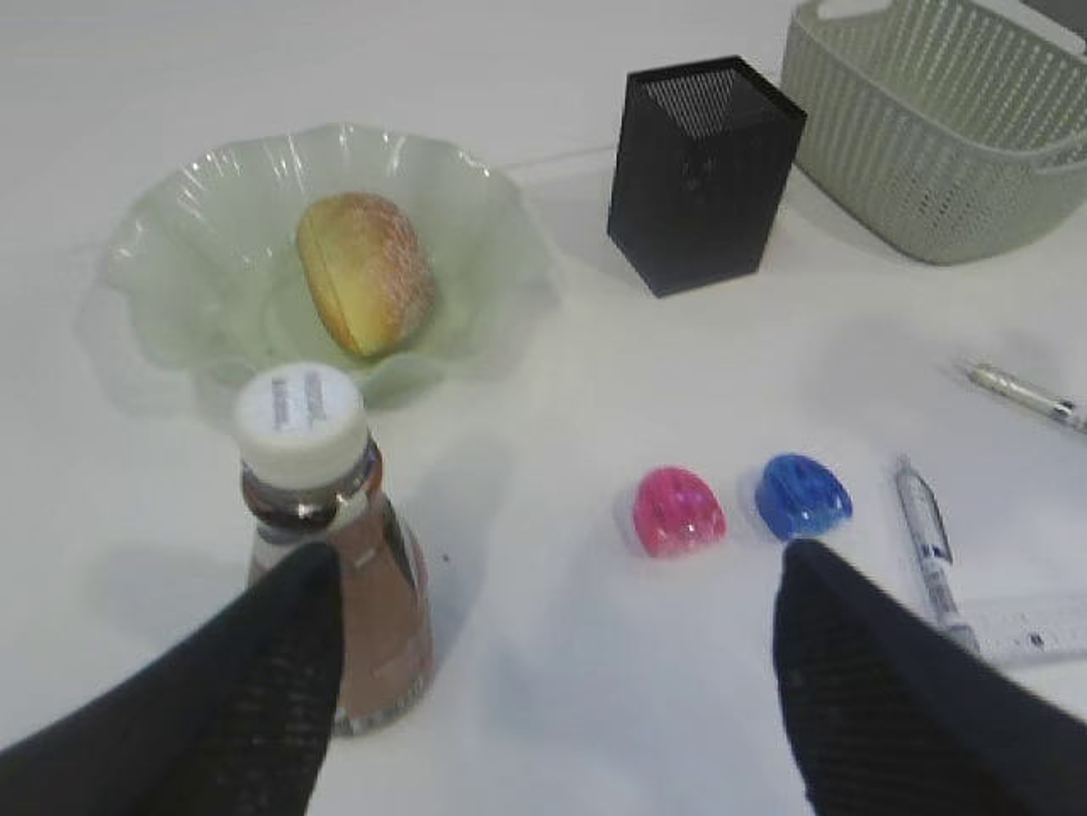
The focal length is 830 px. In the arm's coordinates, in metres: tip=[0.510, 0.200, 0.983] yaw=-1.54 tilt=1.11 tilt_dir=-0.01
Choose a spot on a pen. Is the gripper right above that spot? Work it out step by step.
Pen: at (982, 374)
Where the gripper would land: below the image
Offset right in the image ≈ 0.255 m
Offset up in the image ≈ 0.258 m
Image right, in the arm's axes = (cos(yaw), sin(yaw)) = (cos(-1.54), sin(-1.54)) = (0.031, -1.000)
Image up, in the arm's axes = (-sin(yaw), cos(yaw)) = (1.000, 0.031)
Move = offset right · image right + offset up · image up = 0.255 · (0.031, -1.000) + 0.258 · (1.000, 0.031) = (0.266, -0.247) m
New position = tip + move = (0.510, 0.200) + (0.266, -0.247) = (0.776, -0.047) m
Distance to move = √(0.266² + (-0.247)²) = 0.363 m
Lined up (within 0.02 m)? 0.363 ≥ 0.02, so no
